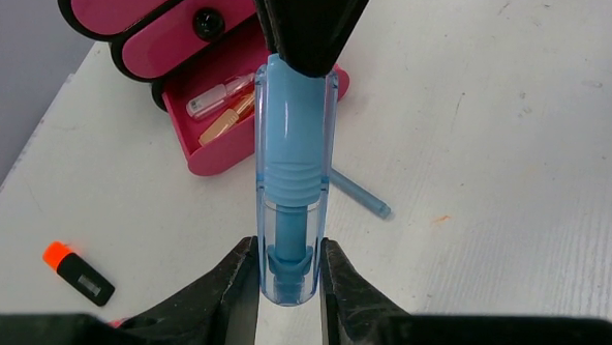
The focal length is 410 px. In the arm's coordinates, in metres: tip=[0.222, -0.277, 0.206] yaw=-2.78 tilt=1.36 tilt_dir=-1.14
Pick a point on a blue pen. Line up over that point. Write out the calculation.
Blue pen: pixel (291, 169)
Where the gripper would land: (290, 249)
Offset right in the image ≈ 0.010 m
Offset up in the image ≈ 0.018 m
Image right, in the arm's axes = (cos(yaw), sin(yaw)) = (cos(-2.78), sin(-2.78)) = (-0.935, -0.354)
Image up, in the arm's axes = (-sin(yaw), cos(yaw)) = (0.354, -0.935)
Move = offset right × image right + offset up × image up = 0.010 × (-0.935, -0.354) + 0.018 × (0.354, -0.935) = (-0.003, -0.020) m
New position = tip + move = (0.222, -0.277) + (-0.003, -0.020) = (0.219, -0.297) m
Length of the move = √((-0.003)² + (-0.020)²) = 0.02022 m
Lined up already (within 0.02 m)? 0.02022 ≥ 0.02, so no
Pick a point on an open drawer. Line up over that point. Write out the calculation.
Open drawer: pixel (214, 162)
Where the gripper would land: (290, 249)
Offset right in the image ≈ -0.149 m
Offset up in the image ≈ 0.168 m
Image right, in the arm's axes = (cos(yaw), sin(yaw)) = (cos(-2.78), sin(-2.78)) = (-0.935, -0.354)
Image up, in the arm's axes = (-sin(yaw), cos(yaw)) = (0.354, -0.935)
Move = offset right × image right + offset up × image up = -0.149 × (-0.935, -0.354) + 0.168 × (0.354, -0.935) = (0.199, -0.104) m
New position = tip + move = (0.222, -0.277) + (0.199, -0.104) = (0.421, -0.381) m
Length of the move = √(0.199² + (-0.104)²) = 0.225 m
Lined up already (within 0.02 m)? 0.225 ≥ 0.02, so no
